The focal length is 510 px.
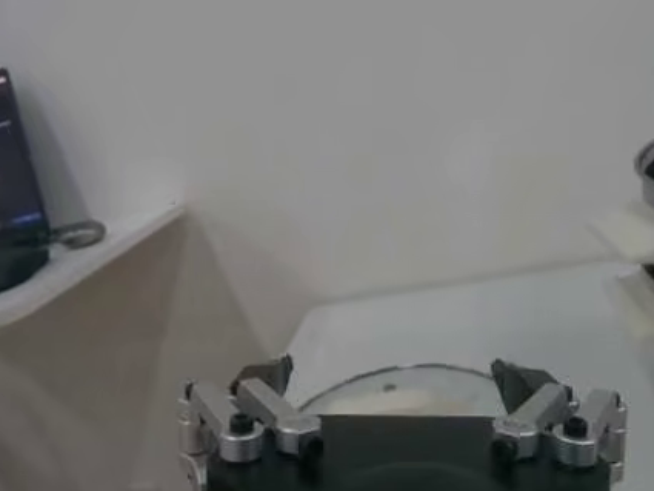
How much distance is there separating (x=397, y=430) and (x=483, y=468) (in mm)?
31

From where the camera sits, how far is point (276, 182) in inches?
30.22

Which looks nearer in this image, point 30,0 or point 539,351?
point 539,351

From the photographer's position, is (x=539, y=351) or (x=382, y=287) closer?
(x=539, y=351)

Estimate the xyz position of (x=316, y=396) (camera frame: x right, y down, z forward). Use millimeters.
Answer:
(-11, 170, 574)

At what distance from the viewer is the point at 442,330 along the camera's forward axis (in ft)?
2.065

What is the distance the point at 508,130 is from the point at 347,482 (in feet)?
2.019

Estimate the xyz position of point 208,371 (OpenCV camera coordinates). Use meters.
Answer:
(-0.208, 0.225, 0.924)

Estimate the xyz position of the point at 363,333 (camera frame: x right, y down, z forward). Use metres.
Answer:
(0.051, 0.118, 0.683)

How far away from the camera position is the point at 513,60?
62.9 cm

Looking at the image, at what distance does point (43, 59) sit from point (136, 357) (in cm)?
51.5

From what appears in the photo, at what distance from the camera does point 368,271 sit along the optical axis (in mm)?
777

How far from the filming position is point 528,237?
69.7cm

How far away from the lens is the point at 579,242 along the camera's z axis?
0.681m

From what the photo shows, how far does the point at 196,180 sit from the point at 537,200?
0.508 metres

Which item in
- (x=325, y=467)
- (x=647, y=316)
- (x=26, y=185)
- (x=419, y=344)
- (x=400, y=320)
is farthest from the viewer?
(x=26, y=185)

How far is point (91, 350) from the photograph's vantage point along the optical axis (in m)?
0.975

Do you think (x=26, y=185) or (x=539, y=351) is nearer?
(x=539, y=351)

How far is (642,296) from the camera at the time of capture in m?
0.340

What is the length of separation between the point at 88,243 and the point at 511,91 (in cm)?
58.8

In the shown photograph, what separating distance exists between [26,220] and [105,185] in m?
0.123

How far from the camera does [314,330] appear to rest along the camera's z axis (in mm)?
729

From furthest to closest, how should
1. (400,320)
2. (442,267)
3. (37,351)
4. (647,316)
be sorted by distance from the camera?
(37,351) → (442,267) → (400,320) → (647,316)
